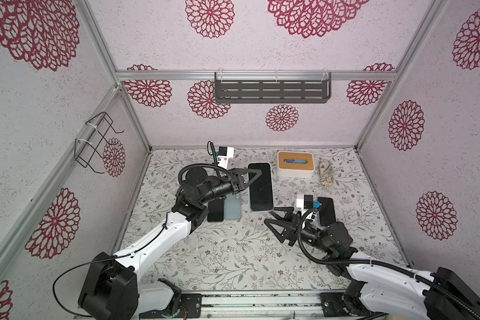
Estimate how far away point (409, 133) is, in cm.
91.8
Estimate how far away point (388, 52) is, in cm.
89.9
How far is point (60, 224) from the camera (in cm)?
68.6
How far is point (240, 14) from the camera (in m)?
0.784
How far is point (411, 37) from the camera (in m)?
0.846
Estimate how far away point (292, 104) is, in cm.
108.1
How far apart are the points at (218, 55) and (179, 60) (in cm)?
15.9
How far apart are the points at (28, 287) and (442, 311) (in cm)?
94.6
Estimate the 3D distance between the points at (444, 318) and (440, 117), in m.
0.654
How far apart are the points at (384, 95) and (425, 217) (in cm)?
55.2
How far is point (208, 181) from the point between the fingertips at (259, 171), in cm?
17.3
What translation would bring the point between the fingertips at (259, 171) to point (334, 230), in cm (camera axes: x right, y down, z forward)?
18.7, 15.2, -9.9
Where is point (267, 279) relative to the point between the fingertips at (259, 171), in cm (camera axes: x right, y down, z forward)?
3.7, 39.5, 13.5
